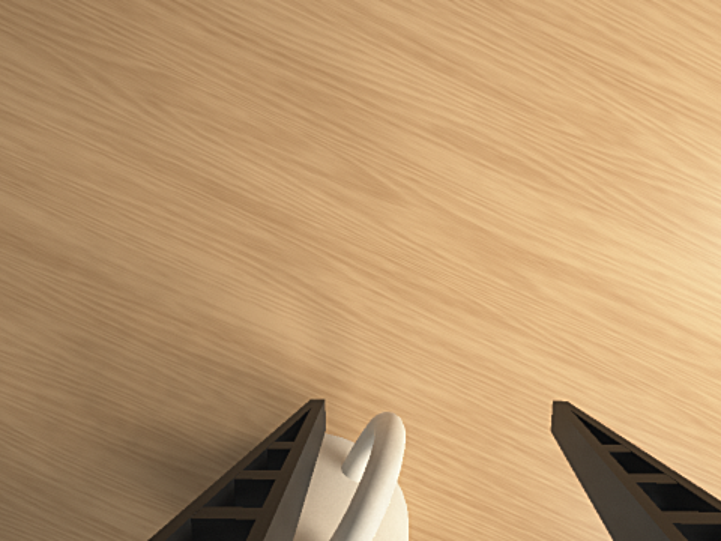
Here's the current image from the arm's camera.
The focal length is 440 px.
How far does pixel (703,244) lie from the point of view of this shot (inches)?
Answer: 6.5 inches
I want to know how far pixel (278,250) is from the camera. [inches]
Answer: 7.2 inches
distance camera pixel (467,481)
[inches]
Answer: 7.4 inches
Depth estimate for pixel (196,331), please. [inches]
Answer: 7.5 inches
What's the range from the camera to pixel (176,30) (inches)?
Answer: 6.9 inches
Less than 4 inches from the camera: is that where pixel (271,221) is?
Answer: No
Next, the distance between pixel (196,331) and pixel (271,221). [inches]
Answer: 2.2 inches
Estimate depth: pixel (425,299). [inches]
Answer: 7.0 inches
